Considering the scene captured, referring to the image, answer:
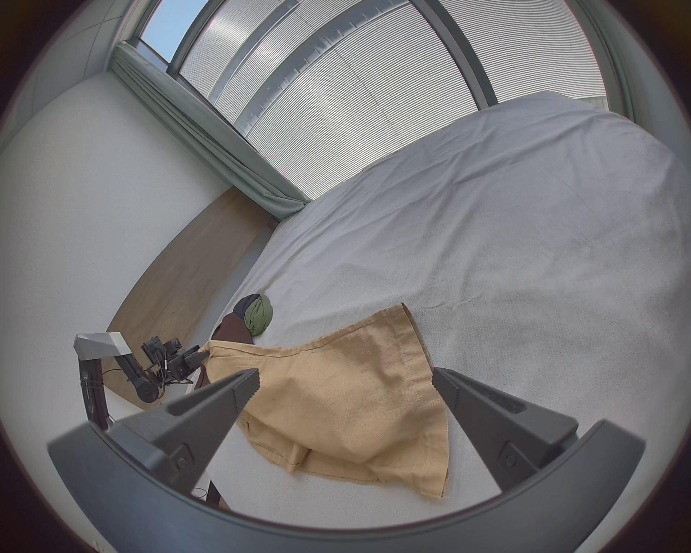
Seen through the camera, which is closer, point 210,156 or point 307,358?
point 307,358

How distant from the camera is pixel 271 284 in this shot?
0.687 meters

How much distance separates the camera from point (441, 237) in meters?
0.307

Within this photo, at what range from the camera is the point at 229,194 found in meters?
1.151

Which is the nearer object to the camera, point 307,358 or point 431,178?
point 307,358

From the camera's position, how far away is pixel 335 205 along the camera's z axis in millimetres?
826

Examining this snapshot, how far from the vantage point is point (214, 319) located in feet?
2.971

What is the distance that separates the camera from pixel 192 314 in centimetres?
81.1

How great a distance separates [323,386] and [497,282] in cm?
26.0

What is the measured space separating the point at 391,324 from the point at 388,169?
72.6 centimetres

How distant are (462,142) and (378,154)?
24.73 inches

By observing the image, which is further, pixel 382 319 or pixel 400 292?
pixel 400 292

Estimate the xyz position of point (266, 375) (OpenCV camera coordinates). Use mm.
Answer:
(-129, 160, 269)

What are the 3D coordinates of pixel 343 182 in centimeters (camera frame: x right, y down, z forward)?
(-0.9, -56.6, 105.3)

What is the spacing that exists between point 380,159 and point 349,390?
1.076 metres

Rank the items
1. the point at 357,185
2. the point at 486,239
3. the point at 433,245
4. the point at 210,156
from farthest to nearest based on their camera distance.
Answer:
the point at 210,156 > the point at 357,185 > the point at 433,245 > the point at 486,239

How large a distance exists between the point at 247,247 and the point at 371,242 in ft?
3.442

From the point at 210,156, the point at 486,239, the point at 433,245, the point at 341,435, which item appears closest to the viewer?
the point at 341,435

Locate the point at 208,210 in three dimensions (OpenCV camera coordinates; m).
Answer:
(-0.892, -0.430, 1.010)

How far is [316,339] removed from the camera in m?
0.326

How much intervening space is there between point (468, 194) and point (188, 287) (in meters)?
1.237

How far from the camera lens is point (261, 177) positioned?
1.122 metres

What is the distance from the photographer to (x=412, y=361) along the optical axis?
0.621 feet
